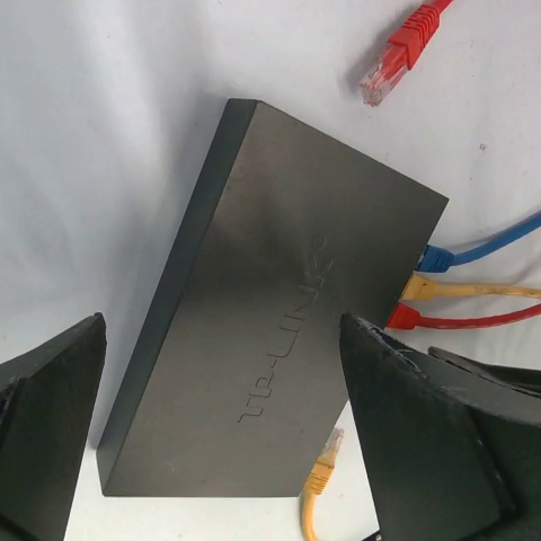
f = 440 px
Looking at this image, is the yellow plug at <317, 487> to the left of the gripper?
No.

Which side of the image would the red plug at <405, 45> move toward on its way to the yellow plug at <317, 487>, the left or the right?
Left.

For the yellow plug at <317, 487> to reach the red plug at <405, 45>, which depth direction relative to the camera is needed: farther or closer?
Closer.

To place the red plug at <405, 45> at the yellow plug at <317, 487>, would a person move it down or up in the picture?
Down.

